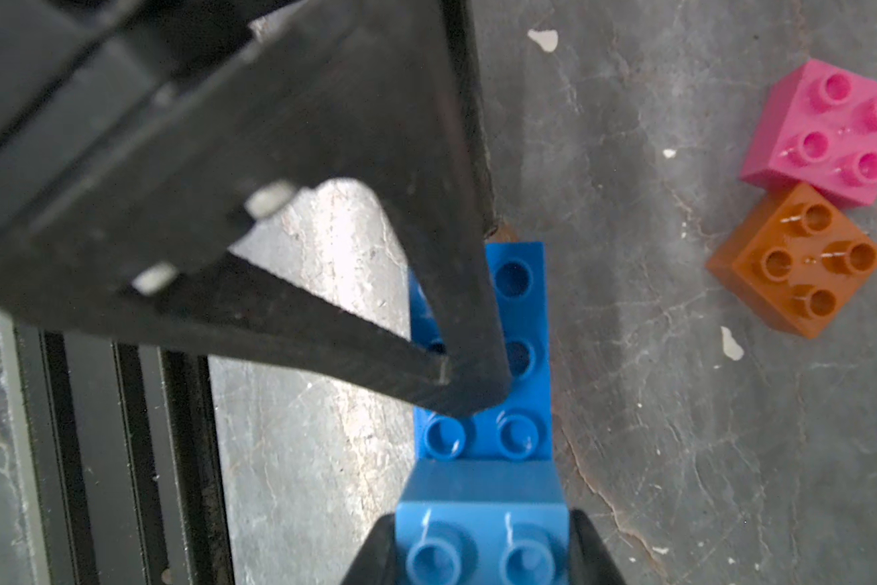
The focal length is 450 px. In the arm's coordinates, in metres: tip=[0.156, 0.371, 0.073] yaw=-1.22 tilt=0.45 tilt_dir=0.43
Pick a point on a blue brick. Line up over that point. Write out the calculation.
Blue brick: at (479, 580)
Where the gripper would land: (482, 536)
Gap right in the picture ≈ 0.000 m
Gap up in the picture ≈ 0.001 m
Picture right, in the arm's axes = (cos(yaw), sin(yaw)) = (cos(-1.22), sin(-1.22)) = (0.344, -0.939)
Picture up, in the arm's axes = (-sin(yaw), cos(yaw)) = (0.939, 0.344)
Move = gap right × picture right + gap up × picture up = 0.000 × (0.344, -0.939) + 0.001 × (0.939, 0.344) = (0.001, 0.000) m
New position = tip + move = (0.156, 0.371) + (0.001, 0.000) = (0.157, 0.371) m
Distance to move = √(0.001² + 0.000²) = 0.001 m
Lined up before the move (within 0.02 m)? 0.001 < 0.02, so yes
